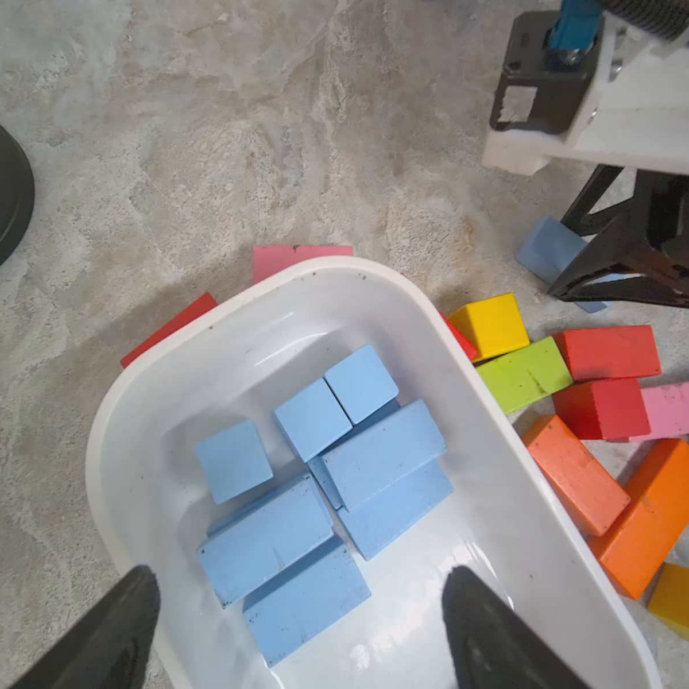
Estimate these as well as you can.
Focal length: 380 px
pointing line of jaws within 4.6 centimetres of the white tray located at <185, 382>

No.

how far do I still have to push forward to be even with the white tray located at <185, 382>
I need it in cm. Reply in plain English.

Around 10.2 centimetres forward.

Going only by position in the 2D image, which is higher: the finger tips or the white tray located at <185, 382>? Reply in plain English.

In the 2D image, the white tray located at <185, 382> appears higher than the finger tips.

